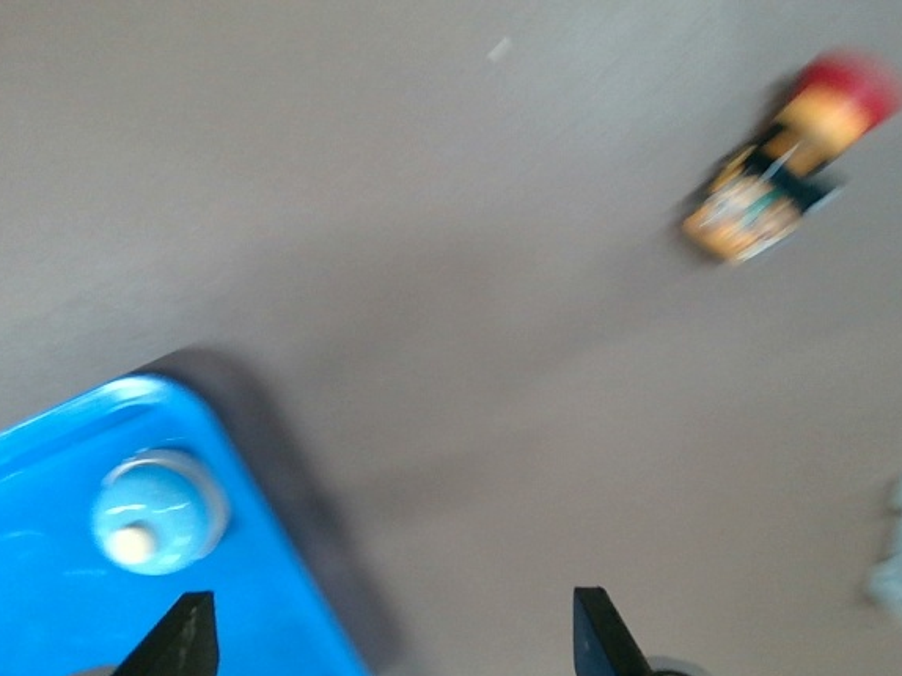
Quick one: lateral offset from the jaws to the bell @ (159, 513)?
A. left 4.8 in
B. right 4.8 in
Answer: A.
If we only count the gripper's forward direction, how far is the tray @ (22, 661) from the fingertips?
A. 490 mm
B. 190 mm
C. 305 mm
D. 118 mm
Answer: B.
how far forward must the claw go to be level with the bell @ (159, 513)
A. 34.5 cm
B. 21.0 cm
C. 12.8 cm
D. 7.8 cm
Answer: C.
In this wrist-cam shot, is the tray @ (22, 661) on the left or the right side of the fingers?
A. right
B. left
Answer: B.
